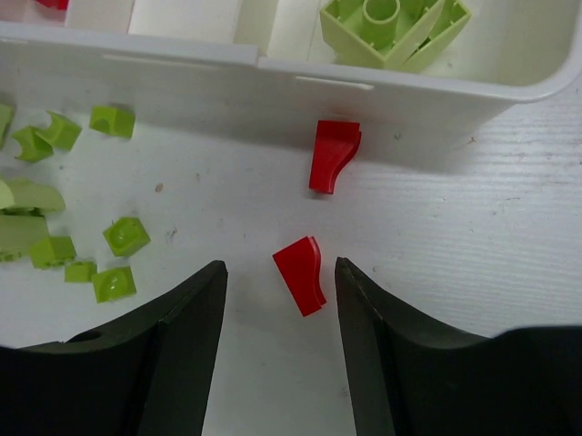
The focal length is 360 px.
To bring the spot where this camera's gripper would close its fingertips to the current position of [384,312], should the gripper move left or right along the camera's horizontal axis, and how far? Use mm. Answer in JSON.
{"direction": "right", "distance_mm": 28}

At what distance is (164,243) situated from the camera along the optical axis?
198mm

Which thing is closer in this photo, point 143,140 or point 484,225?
point 484,225

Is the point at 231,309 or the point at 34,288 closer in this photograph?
the point at 231,309

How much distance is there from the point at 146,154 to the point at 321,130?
103 mm

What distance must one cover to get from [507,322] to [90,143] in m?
0.240

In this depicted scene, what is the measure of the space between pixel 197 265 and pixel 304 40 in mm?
128

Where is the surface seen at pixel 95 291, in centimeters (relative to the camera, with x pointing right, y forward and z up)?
(-10.7, 19.3, -3.8)

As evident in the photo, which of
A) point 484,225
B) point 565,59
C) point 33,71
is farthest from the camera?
point 33,71

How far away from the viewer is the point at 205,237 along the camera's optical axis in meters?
0.192

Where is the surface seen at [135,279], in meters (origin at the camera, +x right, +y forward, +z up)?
(-0.088, 0.201, -0.033)

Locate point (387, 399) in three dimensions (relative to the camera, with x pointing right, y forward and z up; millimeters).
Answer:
(18, 66, -33)

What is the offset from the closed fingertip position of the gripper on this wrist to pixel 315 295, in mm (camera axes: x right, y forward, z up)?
(16, 18, -16)

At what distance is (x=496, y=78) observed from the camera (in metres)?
0.157

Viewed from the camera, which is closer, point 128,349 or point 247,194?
point 128,349

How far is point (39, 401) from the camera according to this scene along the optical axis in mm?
45

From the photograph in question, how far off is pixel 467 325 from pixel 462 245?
0.036 m

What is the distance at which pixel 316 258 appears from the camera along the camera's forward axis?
0.168 m

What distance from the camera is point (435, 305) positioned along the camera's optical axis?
0.162 metres

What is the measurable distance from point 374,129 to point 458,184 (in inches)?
1.83

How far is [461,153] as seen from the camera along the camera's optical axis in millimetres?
162

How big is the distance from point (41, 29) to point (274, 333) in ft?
0.548

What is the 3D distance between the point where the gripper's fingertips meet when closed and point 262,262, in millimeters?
36

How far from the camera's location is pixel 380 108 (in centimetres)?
14.5

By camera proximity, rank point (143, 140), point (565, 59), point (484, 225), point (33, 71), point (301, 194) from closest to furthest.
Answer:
1. point (565, 59)
2. point (484, 225)
3. point (301, 194)
4. point (143, 140)
5. point (33, 71)

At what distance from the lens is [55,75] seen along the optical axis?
221 millimetres

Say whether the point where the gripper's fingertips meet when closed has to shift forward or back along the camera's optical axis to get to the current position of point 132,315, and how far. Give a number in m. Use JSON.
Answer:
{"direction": "back", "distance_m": 0.060}
